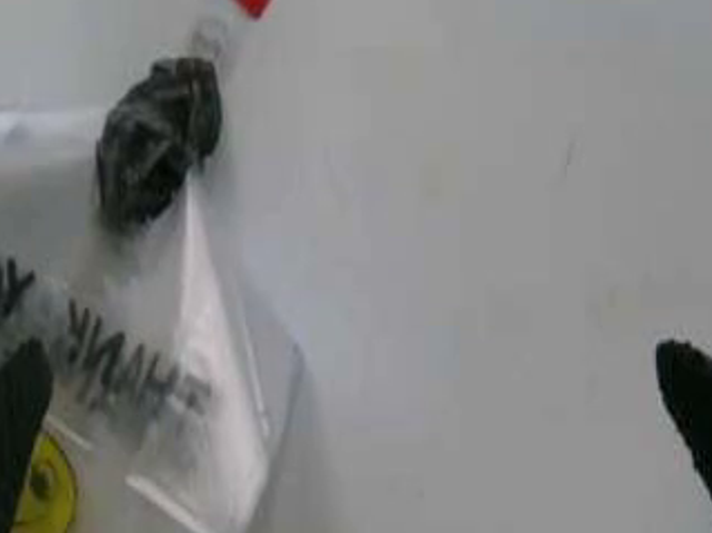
Q1. In three-dimensional space, how far apart are the spot at pixel (541, 279) and the spot at pixel (74, 516) in cm?
A1. 33.4 centimetres

Q2. In three-dimensional space, how far apart are the spot at pixel (273, 346) and the spot at pixel (94, 83) in cm?
A2. 20.8 centimetres

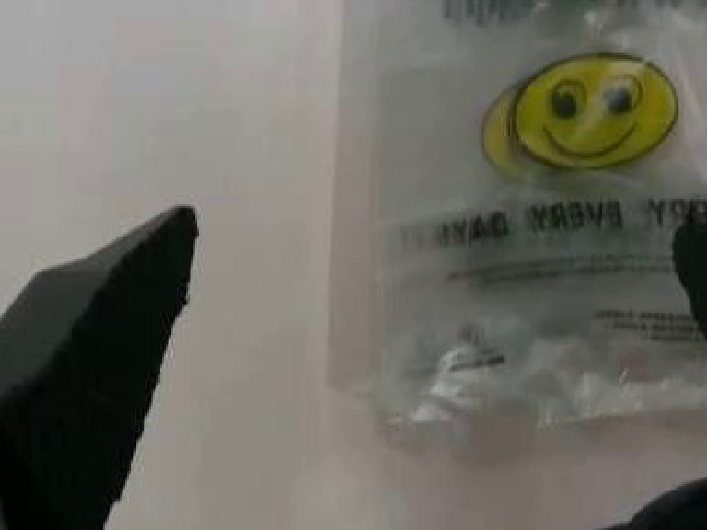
Q3. In three-dimensional space, how far apart are the spot at pixel (243, 440) and the spot at pixel (391, 113) in cm?
A3. 23.3 centimetres

Q4. In three-dimensional space, how far apart are the spot at pixel (126, 155) and the spot at pixel (124, 8) in cm?
A4. 7.1 centimetres

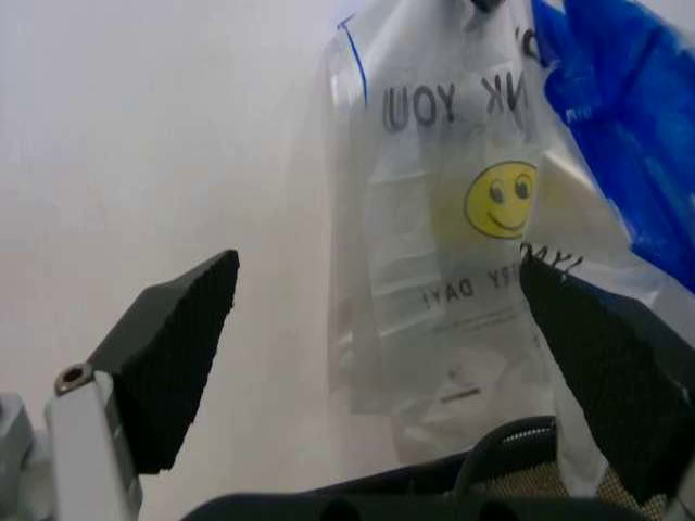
Q5. In three-dimensional space, how far apart are the spot at pixel (98, 140) and the spot at pixel (292, 253) in cm?
A5. 21.8 centimetres

Q6. In three-dimensional space, how far apart are the spot at pixel (374, 431) and the spot at pixel (253, 315) in cm?
A6. 21.9 centimetres

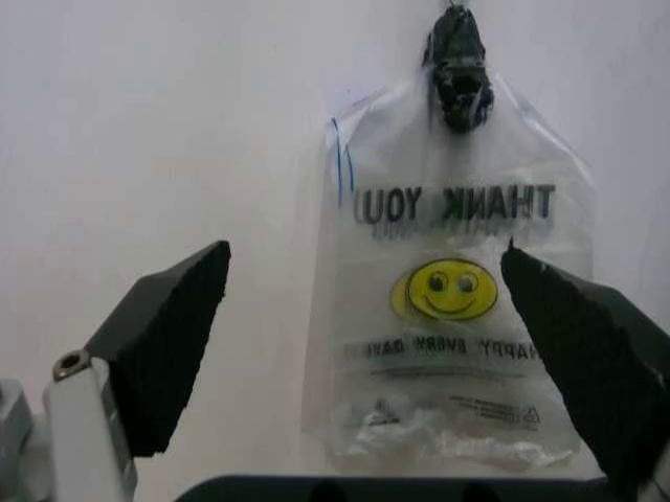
Q7. In three-dimensional space, how far apart are the spot at pixel (257, 107) and the spot at pixel (171, 165) in cm?
A7. 10.7 centimetres

Q8. In three-dimensional space, how far apart are the spot at pixel (392, 375) and the spot at pixel (490, 240) in cm?
A8. 17.9 centimetres

